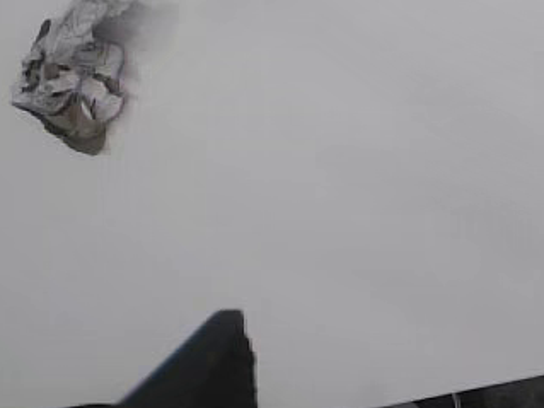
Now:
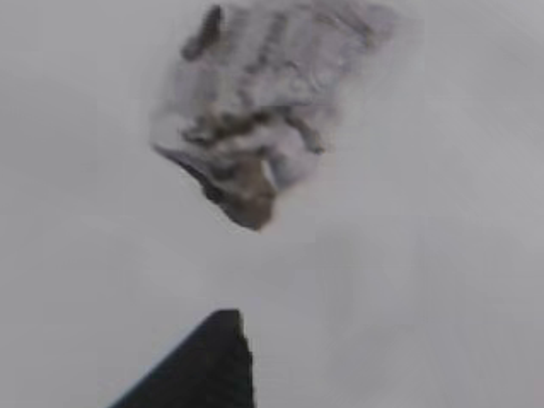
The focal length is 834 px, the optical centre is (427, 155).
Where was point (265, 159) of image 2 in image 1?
[82, 102]
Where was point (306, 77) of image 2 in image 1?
[72, 27]
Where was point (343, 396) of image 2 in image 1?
[180, 271]
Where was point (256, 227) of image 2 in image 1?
[91, 153]
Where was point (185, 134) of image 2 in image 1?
[21, 87]
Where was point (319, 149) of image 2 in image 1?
[121, 93]
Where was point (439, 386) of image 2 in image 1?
[244, 252]
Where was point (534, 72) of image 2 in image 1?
[251, 17]
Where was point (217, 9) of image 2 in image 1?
[48, 20]
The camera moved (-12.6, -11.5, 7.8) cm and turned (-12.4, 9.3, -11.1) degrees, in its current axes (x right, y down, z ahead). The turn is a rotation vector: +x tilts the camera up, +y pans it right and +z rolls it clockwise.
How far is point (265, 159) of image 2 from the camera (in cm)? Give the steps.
Same point in image 1: (82, 102)
Lens distortion: small
With the camera's turn undone = (82, 102) rotated by (12.4, -9.3, 11.1) degrees = (-73, -188)
Disparity in y = -188 - 159 = -347 px
Pixels from centre = -188 - 155 = -343 px
Depth = (focal length × move down - pixels from centre × move ahead) / disparity = (834 × (-11.5) - (-343) × 7.8) / (-347) = (-9591 - (-2675.4)) / (-347) = -6915.6 / (-347) = 19.9 cm
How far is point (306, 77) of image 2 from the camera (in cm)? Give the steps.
Same point in image 1: (72, 27)
Lens distortion: small
With the camera's turn undone = (72, 27) rotated by (12.4, -9.3, 11.1) degrees = (-78, -282)
Disparity in x = -78 - 306 = -384 px
Pixels from centre = -78 - 427 = -505 px
Depth = (focal length × move right - pixels from centre × move ahead) / disparity = (834 × (-12.6) - (-505) × 7.8) / (-384) = (-10508.4 - (-3939)) / (-384) = -6569.4 / (-384) = 17.1 cm
